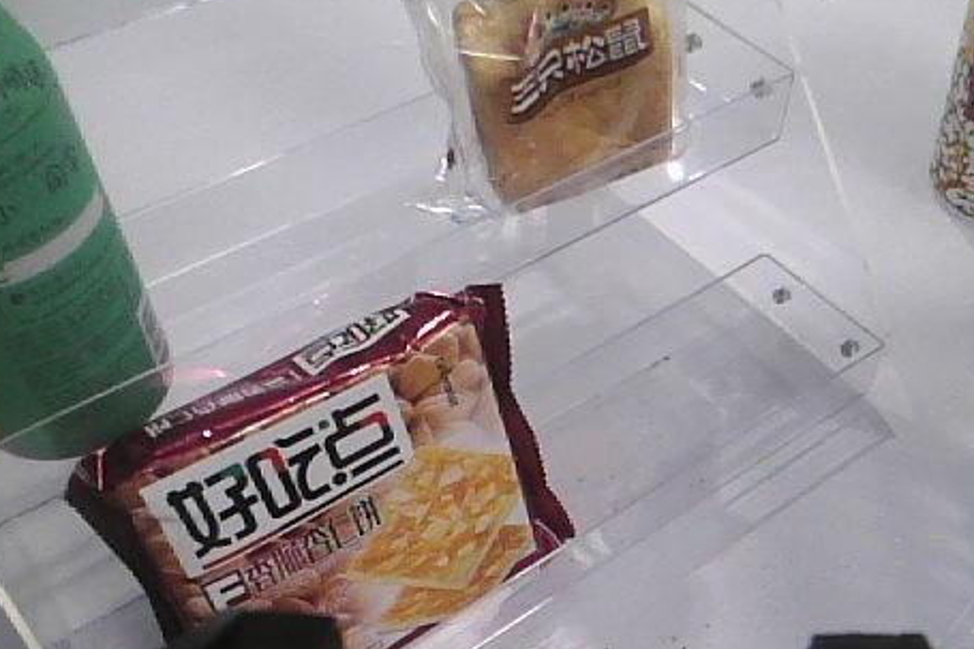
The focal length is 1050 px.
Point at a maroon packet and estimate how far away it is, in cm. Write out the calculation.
Position in the image: (360, 483)
Edges: (150, 597), (523, 414)
Size in the image = √((523 − 150)² + (597 − 414)²) = 415 px
Real size ≈ 13.6 cm
Depth = focal length × real size ÷ size in the image = 1050 × 13.6 ÷ 415 = 34.4 cm
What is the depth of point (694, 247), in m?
0.562
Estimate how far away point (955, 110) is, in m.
0.546
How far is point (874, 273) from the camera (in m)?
0.549
